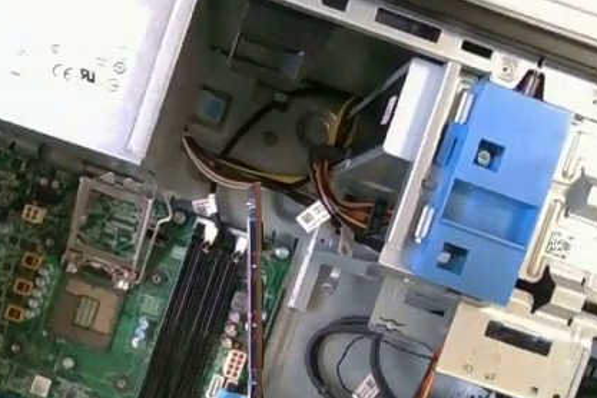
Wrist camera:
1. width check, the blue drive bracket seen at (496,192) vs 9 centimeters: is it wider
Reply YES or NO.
NO
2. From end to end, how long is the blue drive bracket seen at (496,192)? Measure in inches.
around 3.2 inches
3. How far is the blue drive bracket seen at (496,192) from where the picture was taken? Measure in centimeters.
around 22.4 centimeters
